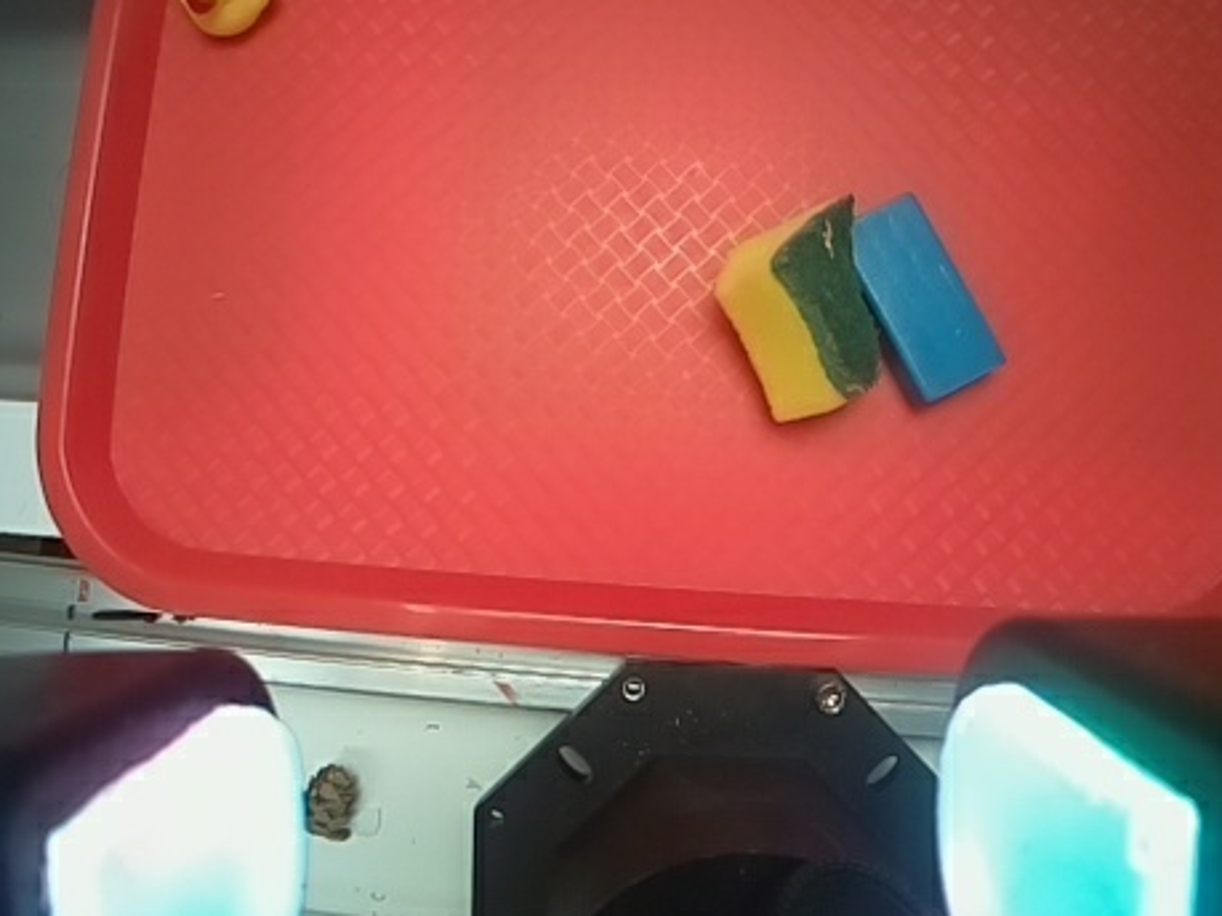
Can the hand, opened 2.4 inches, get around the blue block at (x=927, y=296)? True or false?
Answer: true
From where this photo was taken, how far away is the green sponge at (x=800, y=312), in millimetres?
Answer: Estimated at 246 millimetres.
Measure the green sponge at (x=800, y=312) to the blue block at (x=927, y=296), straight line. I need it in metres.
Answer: Roughly 0.049 metres.
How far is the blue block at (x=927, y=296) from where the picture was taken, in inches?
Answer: The blue block at (x=927, y=296) sits about 10.4 inches away.
